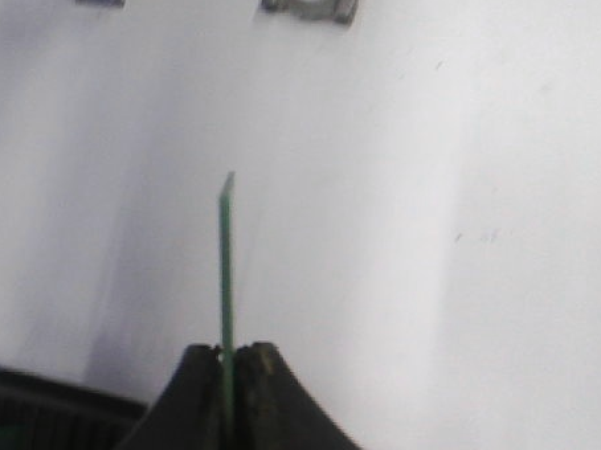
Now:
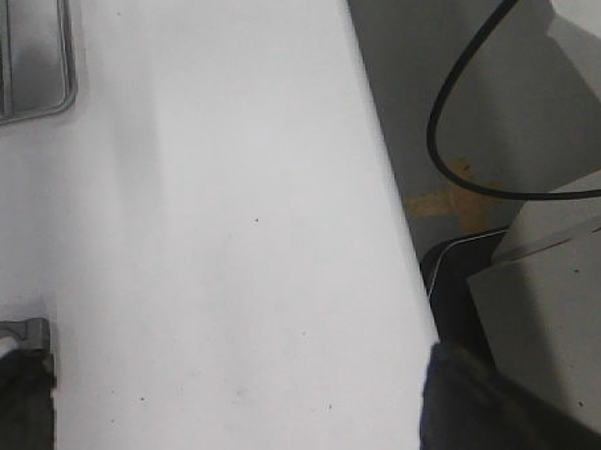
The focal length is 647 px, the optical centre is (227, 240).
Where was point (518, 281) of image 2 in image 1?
out of view
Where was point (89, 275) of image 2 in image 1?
out of view
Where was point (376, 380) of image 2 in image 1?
out of view
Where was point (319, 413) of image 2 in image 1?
out of view
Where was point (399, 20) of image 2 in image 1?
out of view
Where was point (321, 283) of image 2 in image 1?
out of view
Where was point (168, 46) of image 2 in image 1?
out of view
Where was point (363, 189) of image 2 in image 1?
out of view
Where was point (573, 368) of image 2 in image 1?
out of view
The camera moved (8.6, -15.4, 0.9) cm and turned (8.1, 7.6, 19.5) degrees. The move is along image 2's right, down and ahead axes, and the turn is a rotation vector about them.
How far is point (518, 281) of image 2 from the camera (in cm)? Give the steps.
Same point in image 1: out of view, so can't triangulate
Depth ≈ 77.5 cm
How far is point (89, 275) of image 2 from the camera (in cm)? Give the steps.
Same point in image 1: out of view, so can't triangulate
Depth ≈ 38.8 cm
